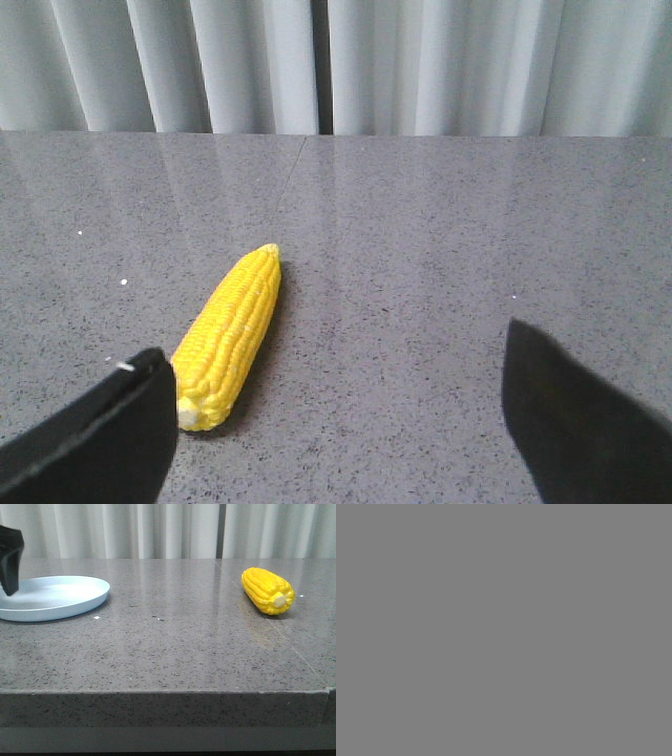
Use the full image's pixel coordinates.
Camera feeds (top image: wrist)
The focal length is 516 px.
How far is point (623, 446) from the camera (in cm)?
7.4
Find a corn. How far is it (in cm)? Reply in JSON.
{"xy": [232, 331], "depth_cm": 33.6}
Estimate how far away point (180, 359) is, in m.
0.317
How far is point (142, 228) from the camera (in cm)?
53.5
